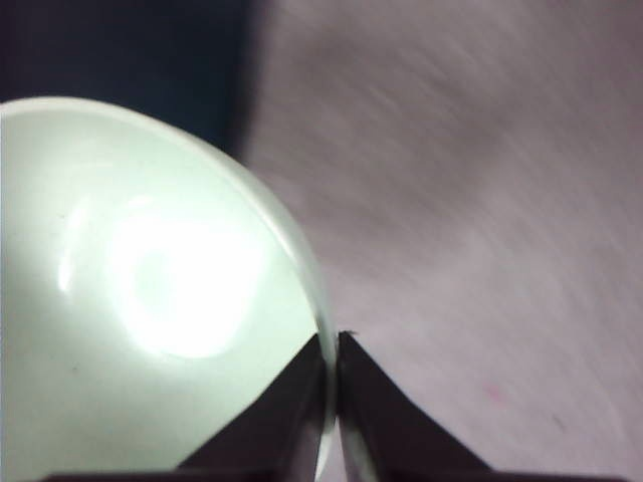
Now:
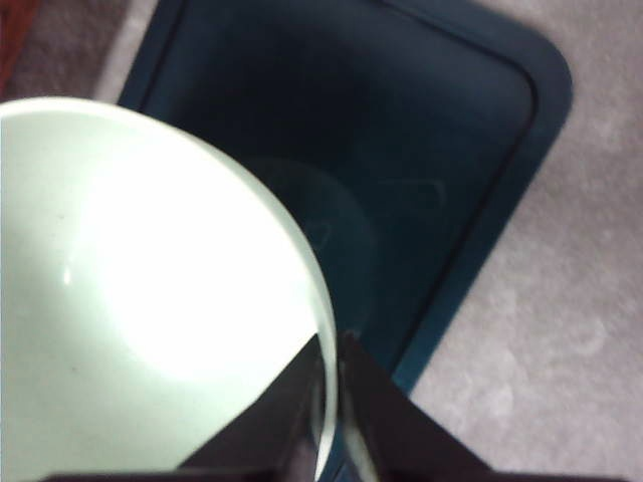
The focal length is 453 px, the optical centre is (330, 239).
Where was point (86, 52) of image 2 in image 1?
out of view
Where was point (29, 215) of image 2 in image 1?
moved
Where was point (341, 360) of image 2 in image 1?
on the gripper
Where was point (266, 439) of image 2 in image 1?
on the gripper
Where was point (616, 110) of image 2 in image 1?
out of view
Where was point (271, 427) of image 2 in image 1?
on the gripper
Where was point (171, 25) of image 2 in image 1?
out of view
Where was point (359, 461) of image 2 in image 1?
on the gripper
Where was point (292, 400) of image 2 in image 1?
on the gripper
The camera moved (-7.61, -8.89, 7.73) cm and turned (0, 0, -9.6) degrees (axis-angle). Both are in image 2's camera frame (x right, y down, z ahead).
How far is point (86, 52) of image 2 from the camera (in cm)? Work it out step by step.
Match in image 1: out of view, so can't triangulate
Depth: about 19.4 cm
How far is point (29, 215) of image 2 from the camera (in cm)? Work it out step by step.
Match in image 1: it moved, so can't triangulate
Depth: about 14.3 cm
